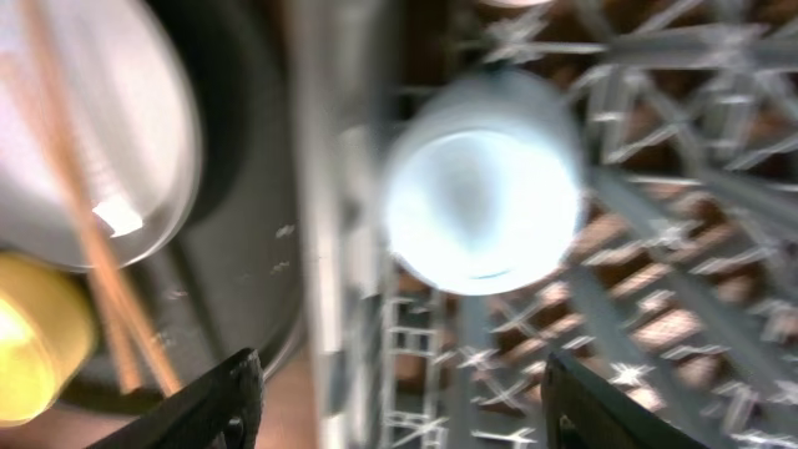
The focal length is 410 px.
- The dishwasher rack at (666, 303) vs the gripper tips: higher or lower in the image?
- Higher.
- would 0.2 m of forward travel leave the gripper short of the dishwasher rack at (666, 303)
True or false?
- False.
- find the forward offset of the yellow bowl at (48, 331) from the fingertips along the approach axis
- 128 mm.
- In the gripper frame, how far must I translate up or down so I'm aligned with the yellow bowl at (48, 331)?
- Down: 95 mm.
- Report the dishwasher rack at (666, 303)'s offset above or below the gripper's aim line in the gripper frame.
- Down: 60 mm.
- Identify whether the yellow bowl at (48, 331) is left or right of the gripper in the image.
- Left.
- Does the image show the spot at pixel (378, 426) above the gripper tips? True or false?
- False.
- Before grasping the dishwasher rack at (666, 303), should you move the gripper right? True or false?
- True.
